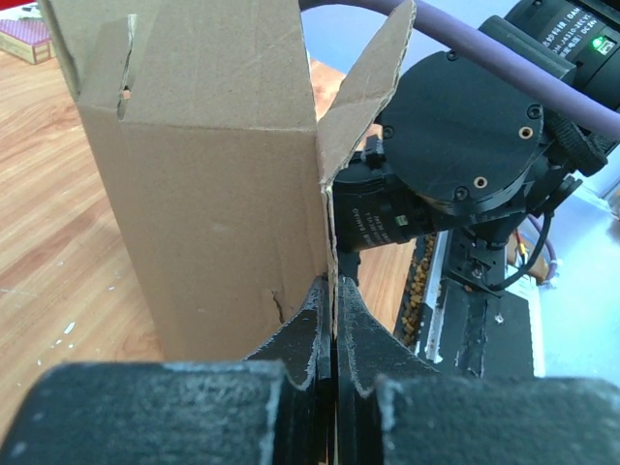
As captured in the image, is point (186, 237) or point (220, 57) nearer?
point (220, 57)

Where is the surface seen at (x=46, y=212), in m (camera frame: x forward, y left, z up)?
(0.336, 0.203, 0.015)

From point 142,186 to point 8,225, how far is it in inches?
8.95

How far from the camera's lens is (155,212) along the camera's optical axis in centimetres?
16.4

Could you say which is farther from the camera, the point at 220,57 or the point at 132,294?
the point at 132,294

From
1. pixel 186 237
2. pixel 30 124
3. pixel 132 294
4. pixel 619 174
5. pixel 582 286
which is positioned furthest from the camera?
pixel 619 174

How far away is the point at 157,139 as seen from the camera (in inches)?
5.59

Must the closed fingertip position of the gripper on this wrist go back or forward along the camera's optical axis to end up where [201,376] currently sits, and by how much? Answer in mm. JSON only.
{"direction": "back", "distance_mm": 115}

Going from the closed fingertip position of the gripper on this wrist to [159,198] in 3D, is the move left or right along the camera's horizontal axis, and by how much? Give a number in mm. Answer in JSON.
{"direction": "left", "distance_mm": 64}

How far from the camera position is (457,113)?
0.147 metres

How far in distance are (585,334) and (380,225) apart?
0.355 metres

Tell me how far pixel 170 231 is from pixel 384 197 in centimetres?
10.8

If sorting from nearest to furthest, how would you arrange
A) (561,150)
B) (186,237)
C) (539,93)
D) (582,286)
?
(539,93), (186,237), (561,150), (582,286)

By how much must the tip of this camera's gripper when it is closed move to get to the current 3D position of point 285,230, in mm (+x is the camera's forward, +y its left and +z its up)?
(5, 18, 20)

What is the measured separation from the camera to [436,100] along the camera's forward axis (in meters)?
0.150

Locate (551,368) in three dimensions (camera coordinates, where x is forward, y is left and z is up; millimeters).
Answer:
(383, -232, -131)

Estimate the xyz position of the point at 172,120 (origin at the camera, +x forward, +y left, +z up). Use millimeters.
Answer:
(138, 44, 36)

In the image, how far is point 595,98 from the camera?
18.2cm

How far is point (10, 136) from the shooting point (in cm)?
37.9

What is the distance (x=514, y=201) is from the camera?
0.199m

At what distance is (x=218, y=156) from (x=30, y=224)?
0.842 ft

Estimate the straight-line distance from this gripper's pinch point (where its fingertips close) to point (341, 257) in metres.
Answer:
0.094

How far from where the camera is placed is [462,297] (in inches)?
16.41

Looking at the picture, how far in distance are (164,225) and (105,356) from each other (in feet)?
0.508

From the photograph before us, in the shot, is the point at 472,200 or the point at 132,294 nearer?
the point at 472,200

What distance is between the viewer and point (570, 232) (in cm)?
58.3
